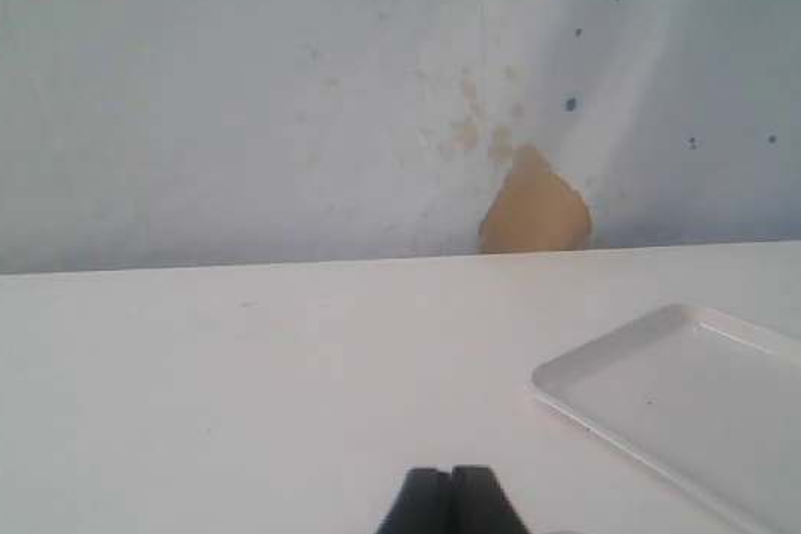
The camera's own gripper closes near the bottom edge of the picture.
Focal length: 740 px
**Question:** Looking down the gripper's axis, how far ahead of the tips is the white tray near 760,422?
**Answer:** Around 299 millimeters

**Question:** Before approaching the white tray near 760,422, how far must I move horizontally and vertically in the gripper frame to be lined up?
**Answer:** 194 millimeters right / 151 millimeters down

